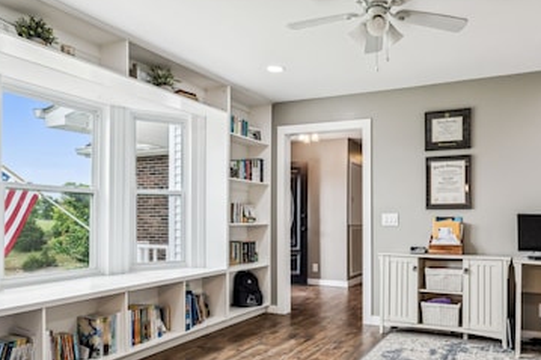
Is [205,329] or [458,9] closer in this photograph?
[458,9]

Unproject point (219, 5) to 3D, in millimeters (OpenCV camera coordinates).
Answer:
(-294, -1072, 2948)

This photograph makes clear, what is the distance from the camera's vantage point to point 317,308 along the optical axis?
5.23 m

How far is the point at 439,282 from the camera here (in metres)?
3.75

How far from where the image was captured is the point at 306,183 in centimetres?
735

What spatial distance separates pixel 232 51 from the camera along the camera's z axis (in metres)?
3.71

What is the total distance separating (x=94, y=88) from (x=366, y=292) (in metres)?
3.05

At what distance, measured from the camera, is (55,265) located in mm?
3545

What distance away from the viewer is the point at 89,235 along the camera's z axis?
3799 millimetres

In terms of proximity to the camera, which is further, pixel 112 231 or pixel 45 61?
pixel 112 231

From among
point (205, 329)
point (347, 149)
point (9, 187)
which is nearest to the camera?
point (9, 187)

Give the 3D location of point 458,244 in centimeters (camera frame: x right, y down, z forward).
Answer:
(173, 59, 379)

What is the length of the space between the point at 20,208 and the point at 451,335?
11.9 ft

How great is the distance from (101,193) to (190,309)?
123 cm

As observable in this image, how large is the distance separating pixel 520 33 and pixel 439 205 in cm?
167

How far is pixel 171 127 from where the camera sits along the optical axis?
14.6 ft

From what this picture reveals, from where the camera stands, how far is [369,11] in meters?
2.60

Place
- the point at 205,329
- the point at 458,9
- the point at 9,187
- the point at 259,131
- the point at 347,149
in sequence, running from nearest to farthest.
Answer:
the point at 458,9, the point at 9,187, the point at 205,329, the point at 259,131, the point at 347,149

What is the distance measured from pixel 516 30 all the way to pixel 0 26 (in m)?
3.25

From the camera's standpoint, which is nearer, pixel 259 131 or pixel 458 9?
pixel 458 9

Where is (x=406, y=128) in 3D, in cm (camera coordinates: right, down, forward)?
(138, -51, 437)

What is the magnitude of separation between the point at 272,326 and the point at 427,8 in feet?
10.3

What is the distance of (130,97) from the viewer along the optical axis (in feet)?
12.3
